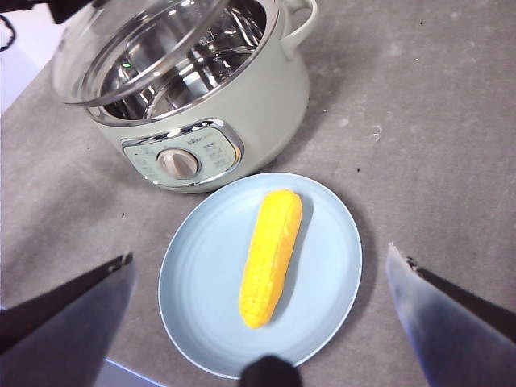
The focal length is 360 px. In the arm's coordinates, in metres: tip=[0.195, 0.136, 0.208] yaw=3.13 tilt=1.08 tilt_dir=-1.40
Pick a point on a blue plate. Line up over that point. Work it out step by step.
Blue plate: at (330, 282)
Spot straight below the gripper: (343, 379)
Offset right in the picture ≈ 0.000 m
Offset up in the picture ≈ 0.076 m
Picture right, in the arm's axes = (cos(yaw), sin(yaw)) = (cos(3.13), sin(3.13)) = (-1.000, 0.012)
Picture up, in the arm's axes = (-sin(yaw), cos(yaw)) = (-0.012, -1.000)
Move = offset right × picture right + offset up × picture up = 0.000 × (-1.000, 0.012) + 0.076 × (-0.012, -1.000) = (-0.001, -0.076) m
New position = tip + move = (0.195, 0.136) + (-0.001, -0.076) = (0.194, 0.060) m
Length of the move = √((-0.001)² + (-0.076)²) = 0.076 m
Lined up to begin with (within 0.02 m)? 0.076 ≥ 0.02, so no
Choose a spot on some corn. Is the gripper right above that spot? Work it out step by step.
Corn: at (272, 255)
Spot straight below the gripper: (343, 379)
Offset right in the picture ≈ -0.044 m
Offset up in the picture ≈ 0.093 m
Picture right, in the arm's axes = (cos(yaw), sin(yaw)) = (cos(3.13), sin(3.13)) = (-1.000, 0.012)
Picture up, in the arm's axes = (-sin(yaw), cos(yaw)) = (-0.012, -1.000)
Move = offset right × picture right + offset up × picture up = -0.044 × (-1.000, 0.012) + 0.093 × (-0.012, -1.000) = (0.043, -0.094) m
New position = tip + move = (0.195, 0.136) + (0.043, -0.094) = (0.238, 0.042) m
Length of the move = √(0.043² + (-0.094)²) = 0.103 m
Lined up (within 0.02 m)? 0.103 ≥ 0.02, so no
